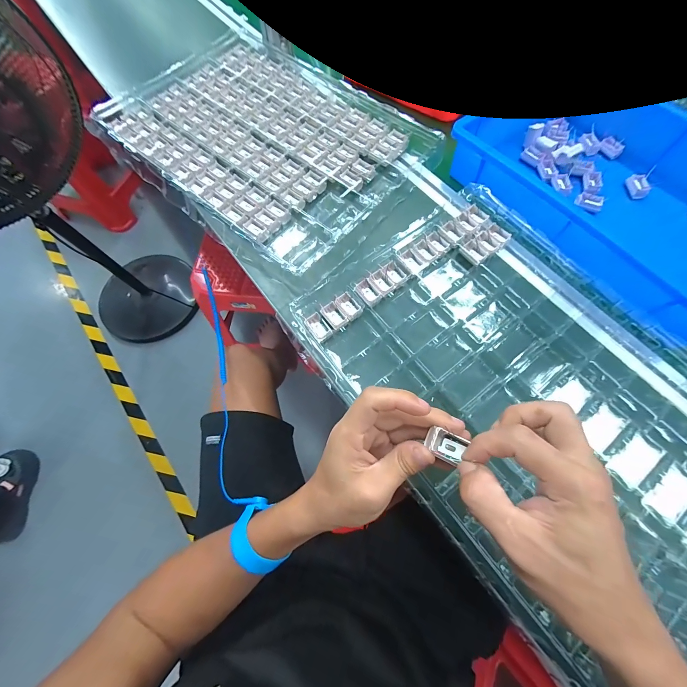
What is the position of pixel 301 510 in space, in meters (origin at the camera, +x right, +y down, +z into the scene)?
(-0.034, 0.135, 0.241)

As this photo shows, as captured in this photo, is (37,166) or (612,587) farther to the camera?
(37,166)

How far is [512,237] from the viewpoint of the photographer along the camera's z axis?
421 mm

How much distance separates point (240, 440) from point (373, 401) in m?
0.323

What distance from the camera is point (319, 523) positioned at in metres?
0.237

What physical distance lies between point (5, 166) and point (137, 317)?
69.2 cm

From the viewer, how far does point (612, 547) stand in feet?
0.532

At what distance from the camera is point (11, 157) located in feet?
1.703

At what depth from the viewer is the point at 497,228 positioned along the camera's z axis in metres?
0.425

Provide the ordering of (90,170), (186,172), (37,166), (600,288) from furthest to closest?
(90,170) > (37,166) > (186,172) > (600,288)

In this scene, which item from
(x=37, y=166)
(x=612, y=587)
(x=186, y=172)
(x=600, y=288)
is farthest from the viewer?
(x=37, y=166)

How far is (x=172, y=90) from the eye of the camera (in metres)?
0.542

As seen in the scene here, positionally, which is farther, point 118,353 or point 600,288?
point 118,353

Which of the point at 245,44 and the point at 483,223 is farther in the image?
the point at 245,44

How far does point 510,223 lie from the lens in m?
0.423

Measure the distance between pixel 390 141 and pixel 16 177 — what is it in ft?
2.260

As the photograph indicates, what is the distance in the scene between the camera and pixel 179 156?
1.596ft

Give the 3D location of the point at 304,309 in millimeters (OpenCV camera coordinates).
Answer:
(-49, -43, 377)

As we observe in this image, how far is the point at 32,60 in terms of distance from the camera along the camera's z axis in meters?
0.442

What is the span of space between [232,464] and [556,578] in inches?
16.02

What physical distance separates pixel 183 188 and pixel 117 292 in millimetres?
1044

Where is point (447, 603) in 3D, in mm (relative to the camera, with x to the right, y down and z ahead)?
(120, 301, 345)

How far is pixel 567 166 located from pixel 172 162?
63.5cm
